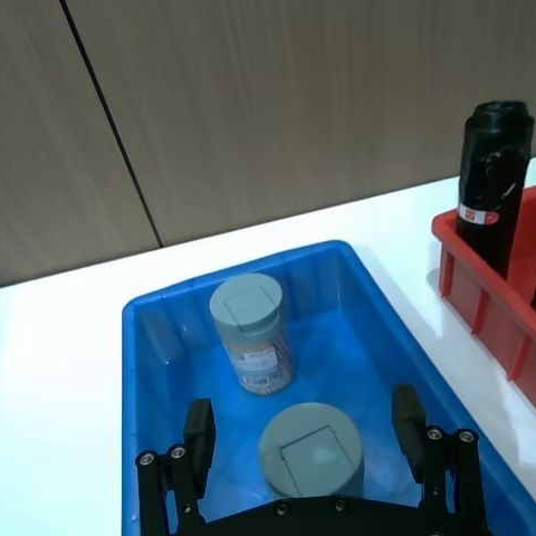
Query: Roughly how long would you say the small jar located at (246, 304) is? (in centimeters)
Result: 8.9 cm
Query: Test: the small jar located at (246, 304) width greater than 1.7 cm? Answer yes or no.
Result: yes
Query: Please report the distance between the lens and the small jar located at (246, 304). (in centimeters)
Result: 28.7 cm
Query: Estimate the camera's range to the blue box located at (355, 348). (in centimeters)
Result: 34.9 cm
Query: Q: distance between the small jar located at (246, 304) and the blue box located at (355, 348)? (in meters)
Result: 0.110 m
